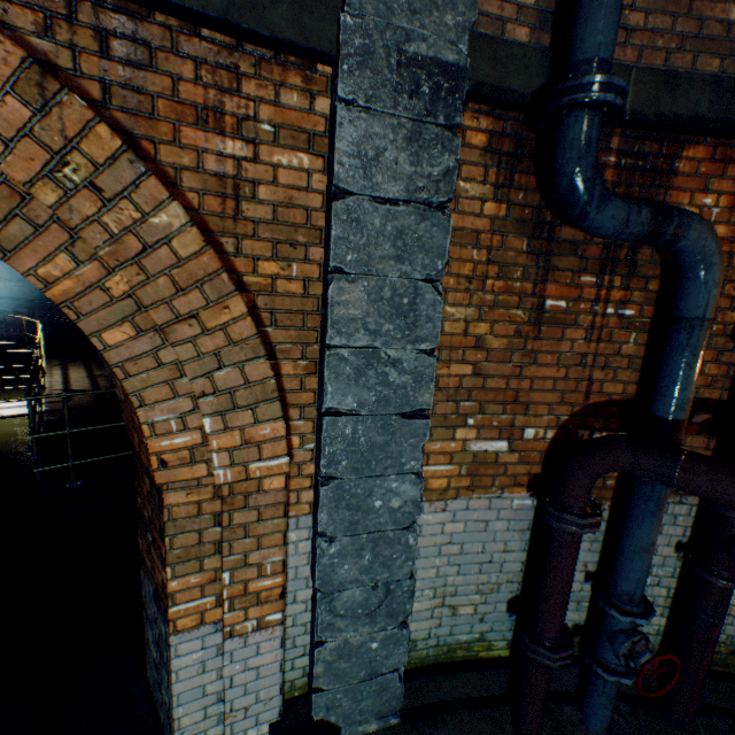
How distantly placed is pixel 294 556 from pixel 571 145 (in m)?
2.81

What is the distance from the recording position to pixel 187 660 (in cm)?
229

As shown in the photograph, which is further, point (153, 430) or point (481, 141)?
point (481, 141)

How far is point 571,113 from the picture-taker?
1.79m

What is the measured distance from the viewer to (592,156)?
1.83m

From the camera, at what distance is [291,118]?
1847 millimetres

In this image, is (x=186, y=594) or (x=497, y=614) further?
(x=497, y=614)

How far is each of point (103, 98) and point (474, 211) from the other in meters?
1.90

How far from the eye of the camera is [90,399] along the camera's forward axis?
27.2ft

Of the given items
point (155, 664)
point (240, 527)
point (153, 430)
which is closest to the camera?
point (153, 430)

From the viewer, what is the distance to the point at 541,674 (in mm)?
2586

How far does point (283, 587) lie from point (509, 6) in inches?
142

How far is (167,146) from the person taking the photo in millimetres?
1666

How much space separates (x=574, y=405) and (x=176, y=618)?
2937 millimetres

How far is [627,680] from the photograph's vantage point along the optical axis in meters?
2.60

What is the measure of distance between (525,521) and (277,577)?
6.03ft

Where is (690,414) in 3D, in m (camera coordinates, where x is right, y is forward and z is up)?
(2.35, 2.67, -0.34)

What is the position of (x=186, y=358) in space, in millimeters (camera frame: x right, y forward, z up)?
(-872, 1772, 42)

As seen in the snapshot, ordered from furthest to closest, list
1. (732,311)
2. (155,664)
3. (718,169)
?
(155,664) → (732,311) → (718,169)

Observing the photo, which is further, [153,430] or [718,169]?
[718,169]

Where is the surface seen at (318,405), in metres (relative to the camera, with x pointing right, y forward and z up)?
(-0.29, 2.17, -0.23)

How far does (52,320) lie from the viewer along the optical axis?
13836 mm

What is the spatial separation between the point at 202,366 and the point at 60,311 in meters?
15.9
